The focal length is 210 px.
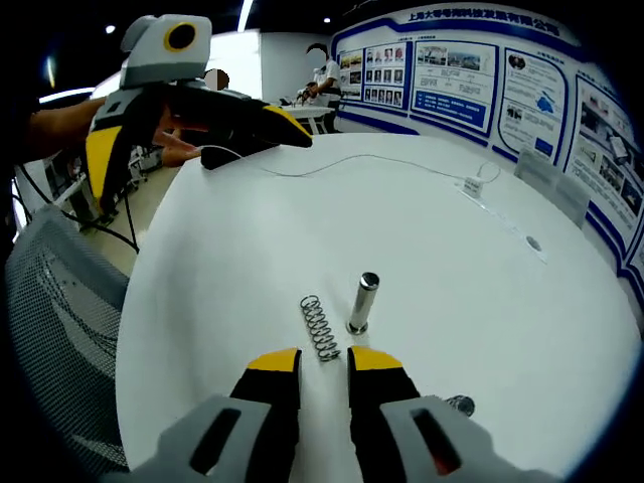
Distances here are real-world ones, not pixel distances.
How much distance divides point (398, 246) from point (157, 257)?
0.977 ft

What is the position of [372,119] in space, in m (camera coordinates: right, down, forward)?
(0.781, -2.157, 2.994)

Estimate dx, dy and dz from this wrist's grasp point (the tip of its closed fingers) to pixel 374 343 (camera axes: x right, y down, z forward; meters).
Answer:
(0.033, 0.009, 0.019)

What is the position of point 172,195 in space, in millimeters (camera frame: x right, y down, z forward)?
(-310, -108, 338)

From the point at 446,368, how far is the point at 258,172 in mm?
433

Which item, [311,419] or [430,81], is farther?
[430,81]

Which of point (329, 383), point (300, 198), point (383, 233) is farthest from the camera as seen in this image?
point (300, 198)

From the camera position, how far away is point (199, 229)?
25.0 centimetres

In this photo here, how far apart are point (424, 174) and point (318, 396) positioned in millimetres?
453

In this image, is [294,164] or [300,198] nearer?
[300,198]

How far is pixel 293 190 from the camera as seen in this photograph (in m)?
0.327

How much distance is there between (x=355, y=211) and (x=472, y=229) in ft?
0.589

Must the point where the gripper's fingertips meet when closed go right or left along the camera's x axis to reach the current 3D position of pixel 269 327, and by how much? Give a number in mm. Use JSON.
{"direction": "left", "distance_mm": 48}

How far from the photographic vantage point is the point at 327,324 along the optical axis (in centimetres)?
15.2

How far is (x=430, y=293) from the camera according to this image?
7.04 inches

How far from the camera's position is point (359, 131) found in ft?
11.348

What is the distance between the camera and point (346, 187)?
33.8 cm

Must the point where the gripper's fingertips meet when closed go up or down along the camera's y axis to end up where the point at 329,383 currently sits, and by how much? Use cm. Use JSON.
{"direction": "down", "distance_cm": 2.8}

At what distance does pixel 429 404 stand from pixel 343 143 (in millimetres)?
644

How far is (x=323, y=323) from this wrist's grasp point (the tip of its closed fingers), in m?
0.031

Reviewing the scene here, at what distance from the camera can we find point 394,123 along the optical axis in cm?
259.3

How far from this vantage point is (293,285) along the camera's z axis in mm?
187

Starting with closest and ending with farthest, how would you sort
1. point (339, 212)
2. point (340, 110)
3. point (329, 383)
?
point (329, 383) < point (339, 212) < point (340, 110)

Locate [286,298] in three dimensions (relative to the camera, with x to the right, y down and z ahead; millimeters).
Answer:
(-34, 42, 175)

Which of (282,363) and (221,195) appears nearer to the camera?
(282,363)

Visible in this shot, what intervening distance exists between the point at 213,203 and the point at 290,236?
164mm

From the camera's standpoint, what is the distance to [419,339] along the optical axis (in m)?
0.145
